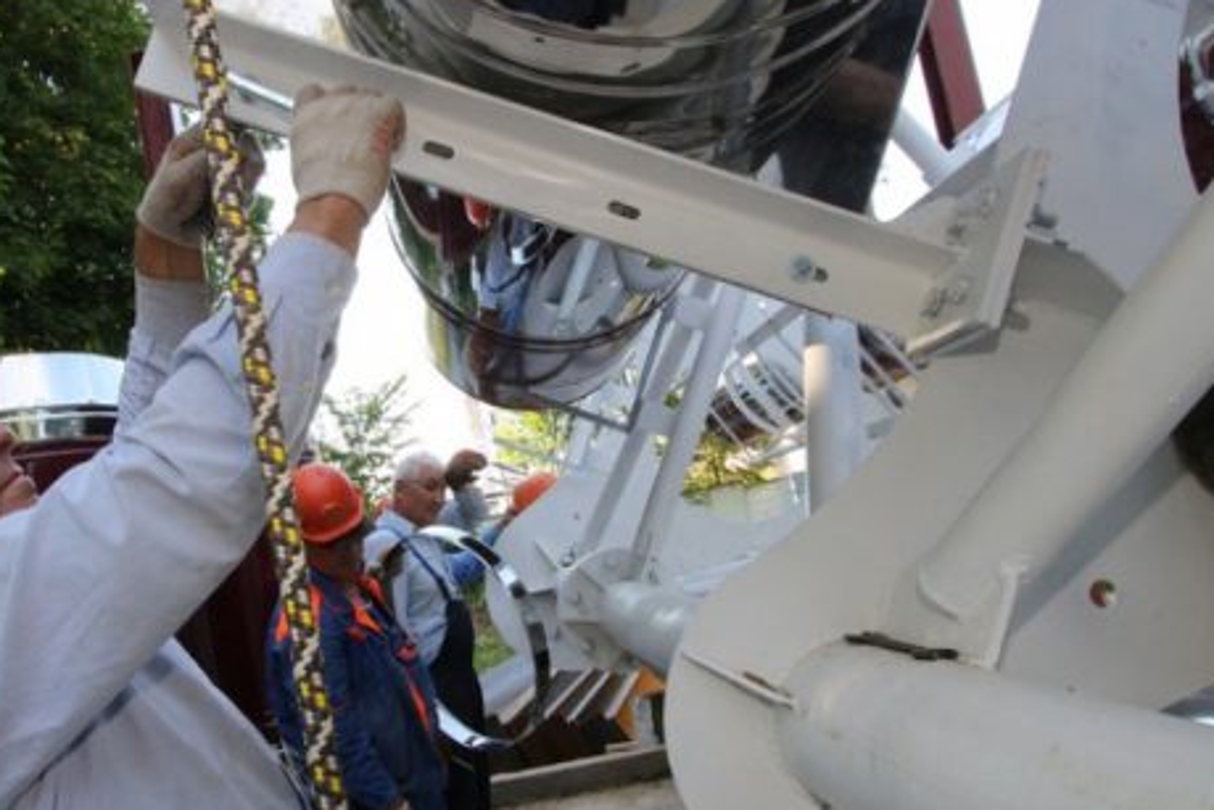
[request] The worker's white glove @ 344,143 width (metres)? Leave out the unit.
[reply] 0.097
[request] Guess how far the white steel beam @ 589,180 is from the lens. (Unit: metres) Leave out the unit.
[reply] 1.244
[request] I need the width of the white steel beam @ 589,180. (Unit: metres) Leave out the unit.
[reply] 0.101
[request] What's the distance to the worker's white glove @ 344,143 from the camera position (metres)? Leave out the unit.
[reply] 1.125
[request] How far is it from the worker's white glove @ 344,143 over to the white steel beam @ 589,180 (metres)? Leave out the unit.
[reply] 0.263
